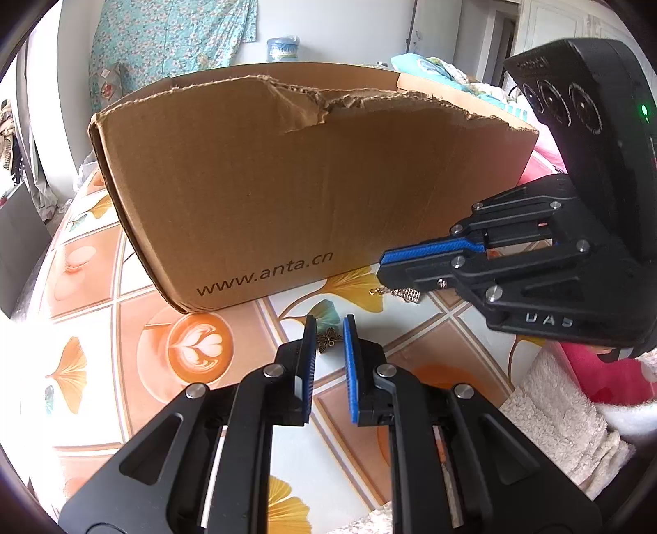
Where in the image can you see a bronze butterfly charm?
(329, 341)

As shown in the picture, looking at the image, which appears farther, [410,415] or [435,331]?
[435,331]

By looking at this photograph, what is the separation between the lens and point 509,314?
6.4cm

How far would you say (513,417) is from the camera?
97 mm

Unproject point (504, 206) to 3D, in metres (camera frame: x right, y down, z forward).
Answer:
(0.089, -0.029, 0.105)

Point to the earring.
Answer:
(400, 293)

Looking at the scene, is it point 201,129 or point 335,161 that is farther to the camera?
point 335,161

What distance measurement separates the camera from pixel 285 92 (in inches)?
2.71

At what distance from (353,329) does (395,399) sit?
45 millimetres

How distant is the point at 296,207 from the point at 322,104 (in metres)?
0.047

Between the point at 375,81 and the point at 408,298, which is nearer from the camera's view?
the point at 408,298

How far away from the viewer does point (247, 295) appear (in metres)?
0.140

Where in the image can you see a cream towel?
[563,415]

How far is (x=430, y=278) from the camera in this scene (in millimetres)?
100

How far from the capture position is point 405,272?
111mm

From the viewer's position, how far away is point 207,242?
0.102m

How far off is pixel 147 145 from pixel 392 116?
0.311 feet

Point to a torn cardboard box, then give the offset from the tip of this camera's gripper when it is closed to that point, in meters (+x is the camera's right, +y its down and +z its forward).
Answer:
(288, 185), offset (-0.017, -0.066, -0.032)

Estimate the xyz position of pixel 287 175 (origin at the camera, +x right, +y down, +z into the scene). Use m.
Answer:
(-0.017, -0.035, 0.095)

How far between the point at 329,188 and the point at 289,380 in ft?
0.264

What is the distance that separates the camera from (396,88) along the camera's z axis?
11.55 inches
